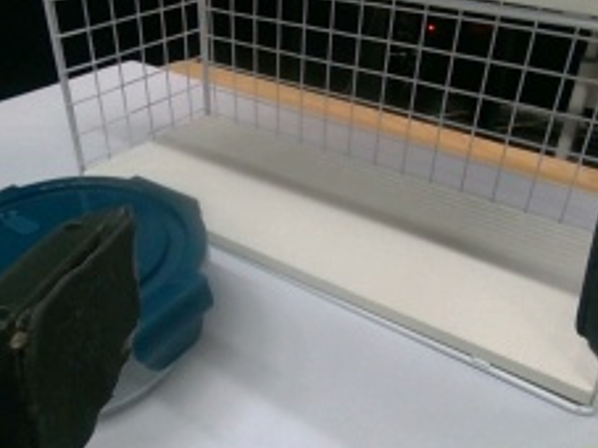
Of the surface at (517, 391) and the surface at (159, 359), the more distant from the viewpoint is the surface at (517, 391).
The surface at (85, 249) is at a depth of 3.1 inches.
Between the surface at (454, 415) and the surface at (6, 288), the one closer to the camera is the surface at (6, 288).
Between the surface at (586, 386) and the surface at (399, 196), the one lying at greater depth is the surface at (399, 196).
